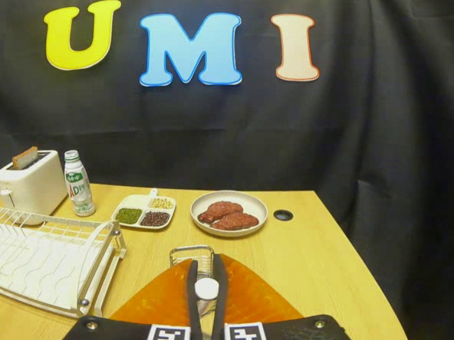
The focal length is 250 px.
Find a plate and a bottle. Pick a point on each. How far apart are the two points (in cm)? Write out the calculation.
Plate: at (254, 208), depth ≈ 67.1 cm
Bottle: at (77, 181), depth ≈ 57.0 cm
Difference across the image ≈ 46.5 cm
Depth difference = 67.1 - 57.0 = 10.1 cm
Distance = √(difference across the image² + depth difference²) = √(46.5² + 10.1²) = 47.6 cm
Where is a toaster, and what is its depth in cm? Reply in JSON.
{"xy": [30, 187], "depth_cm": 49.9}
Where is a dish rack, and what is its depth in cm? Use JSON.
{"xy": [44, 263], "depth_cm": 39.4}
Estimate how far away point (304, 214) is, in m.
0.661
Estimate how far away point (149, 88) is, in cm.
80.9
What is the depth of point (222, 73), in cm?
80.5
